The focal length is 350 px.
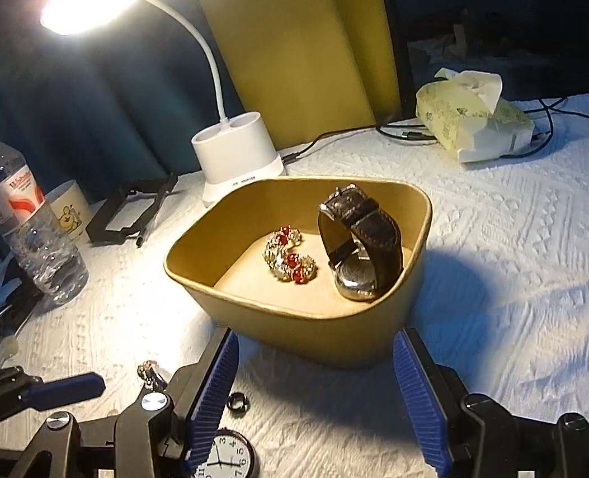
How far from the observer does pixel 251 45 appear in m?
0.374

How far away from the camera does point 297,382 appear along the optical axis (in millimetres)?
180

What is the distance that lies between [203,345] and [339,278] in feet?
0.340

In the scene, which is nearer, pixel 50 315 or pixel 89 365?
pixel 89 365

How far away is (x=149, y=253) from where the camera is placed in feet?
1.151

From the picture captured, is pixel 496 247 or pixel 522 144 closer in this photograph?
pixel 496 247

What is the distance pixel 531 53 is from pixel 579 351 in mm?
455

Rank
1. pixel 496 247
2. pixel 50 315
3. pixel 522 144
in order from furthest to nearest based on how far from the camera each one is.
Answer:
pixel 50 315 → pixel 522 144 → pixel 496 247

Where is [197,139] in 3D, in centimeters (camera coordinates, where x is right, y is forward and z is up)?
(-12.0, 40.2, 12.3)

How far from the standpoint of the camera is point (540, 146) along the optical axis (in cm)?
28.4

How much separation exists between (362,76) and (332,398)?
37.7cm

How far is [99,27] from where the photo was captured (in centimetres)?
35.6

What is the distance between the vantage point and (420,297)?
199 millimetres

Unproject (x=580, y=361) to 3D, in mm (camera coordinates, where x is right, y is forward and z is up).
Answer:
(145, 122, -63)

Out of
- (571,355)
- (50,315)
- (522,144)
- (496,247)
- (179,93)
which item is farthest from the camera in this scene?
(179,93)

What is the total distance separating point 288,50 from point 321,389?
368 millimetres

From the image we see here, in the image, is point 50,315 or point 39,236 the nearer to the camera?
point 39,236

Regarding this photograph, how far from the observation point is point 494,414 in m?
0.065

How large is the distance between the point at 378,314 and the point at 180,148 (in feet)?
1.421

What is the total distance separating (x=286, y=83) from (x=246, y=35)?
0.266 feet

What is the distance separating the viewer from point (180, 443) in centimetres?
6.7

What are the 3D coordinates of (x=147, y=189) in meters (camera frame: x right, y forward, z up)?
(-0.213, 0.463, 0.072)

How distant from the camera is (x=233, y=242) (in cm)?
27.7
